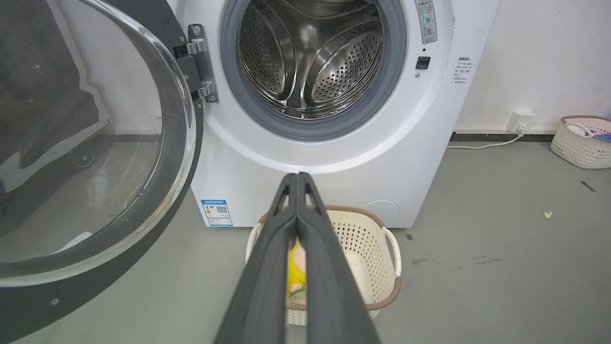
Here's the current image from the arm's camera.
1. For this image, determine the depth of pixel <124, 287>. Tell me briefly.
Pixel <124, 287> is at a depth of 57.8 cm.
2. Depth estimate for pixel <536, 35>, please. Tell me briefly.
The distance between the lens and pixel <536, 35> is 82.2 cm.
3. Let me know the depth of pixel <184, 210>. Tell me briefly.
The scene depth at pixel <184, 210> is 78.0 cm.
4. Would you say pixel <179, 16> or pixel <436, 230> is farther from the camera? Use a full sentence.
Depth comparison of pixel <179, 16> and pixel <436, 230>: the farther is pixel <436, 230>.
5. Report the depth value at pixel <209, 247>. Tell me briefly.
The range from the camera to pixel <209, 247> is 66.7 cm.
